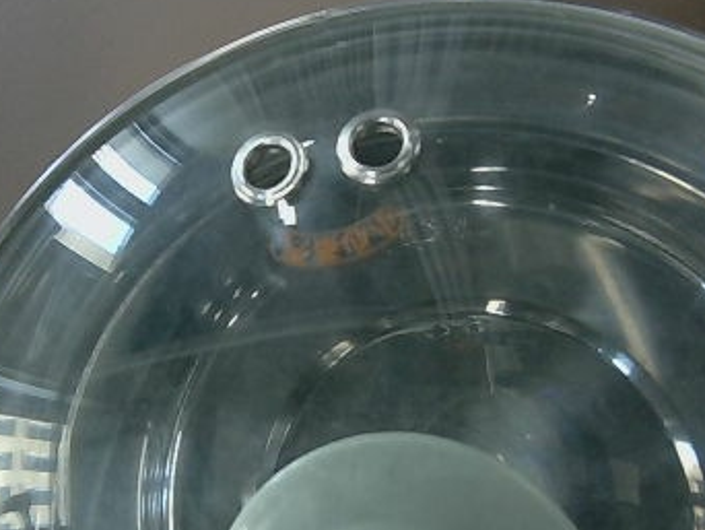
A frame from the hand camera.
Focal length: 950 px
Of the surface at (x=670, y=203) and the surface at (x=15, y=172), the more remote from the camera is the surface at (x=15, y=172).
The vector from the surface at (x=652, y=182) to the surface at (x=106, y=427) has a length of 14 cm.
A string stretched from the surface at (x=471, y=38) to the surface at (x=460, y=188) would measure 3 cm.
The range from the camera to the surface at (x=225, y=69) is 21 cm.
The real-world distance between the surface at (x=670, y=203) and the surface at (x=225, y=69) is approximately 10 cm.
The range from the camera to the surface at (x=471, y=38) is 20 cm.
